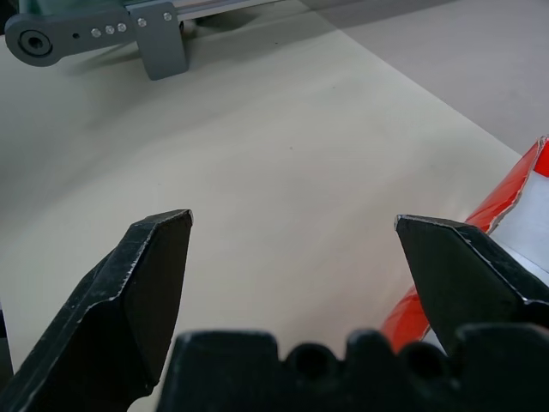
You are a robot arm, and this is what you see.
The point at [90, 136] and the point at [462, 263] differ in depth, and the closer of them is the point at [462, 263].
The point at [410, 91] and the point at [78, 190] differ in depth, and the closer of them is the point at [78, 190].
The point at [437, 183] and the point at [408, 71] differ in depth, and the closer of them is the point at [437, 183].
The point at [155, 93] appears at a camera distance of 31.0 centimetres.
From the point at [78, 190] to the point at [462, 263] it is 24.7 centimetres.
